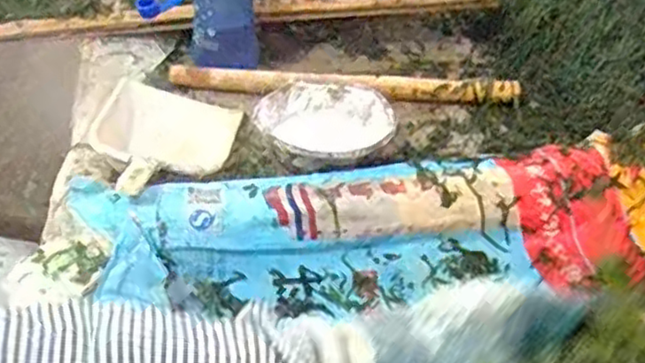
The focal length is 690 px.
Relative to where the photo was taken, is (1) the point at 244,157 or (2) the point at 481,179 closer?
(2) the point at 481,179

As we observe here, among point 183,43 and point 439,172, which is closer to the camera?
point 439,172

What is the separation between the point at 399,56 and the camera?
1258 millimetres

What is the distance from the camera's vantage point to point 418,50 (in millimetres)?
1270

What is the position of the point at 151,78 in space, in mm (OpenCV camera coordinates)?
(-268, -162, 1083)

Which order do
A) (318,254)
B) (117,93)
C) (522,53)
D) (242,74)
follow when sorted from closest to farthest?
(318,254)
(117,93)
(242,74)
(522,53)

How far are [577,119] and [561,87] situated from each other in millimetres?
78

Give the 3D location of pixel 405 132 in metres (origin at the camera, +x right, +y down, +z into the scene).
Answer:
(0.126, -0.075, 1.050)

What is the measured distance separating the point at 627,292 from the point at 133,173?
1.987 feet

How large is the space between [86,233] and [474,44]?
0.821 metres

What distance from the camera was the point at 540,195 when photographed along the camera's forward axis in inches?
34.48

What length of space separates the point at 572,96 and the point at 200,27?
614mm

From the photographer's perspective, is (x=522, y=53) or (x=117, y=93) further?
(x=522, y=53)

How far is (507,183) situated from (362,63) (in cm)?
45.4

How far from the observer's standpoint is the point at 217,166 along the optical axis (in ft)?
3.007

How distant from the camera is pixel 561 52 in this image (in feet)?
3.854

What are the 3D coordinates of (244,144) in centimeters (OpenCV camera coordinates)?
(-11.5, -5.4, 100.9)

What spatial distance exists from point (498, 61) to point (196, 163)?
615 millimetres

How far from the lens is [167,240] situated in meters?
0.766

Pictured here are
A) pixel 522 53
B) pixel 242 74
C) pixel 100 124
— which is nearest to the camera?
pixel 100 124

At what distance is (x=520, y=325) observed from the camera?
31.7 cm

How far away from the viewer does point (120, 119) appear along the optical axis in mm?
925

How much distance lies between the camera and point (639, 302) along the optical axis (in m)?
0.824
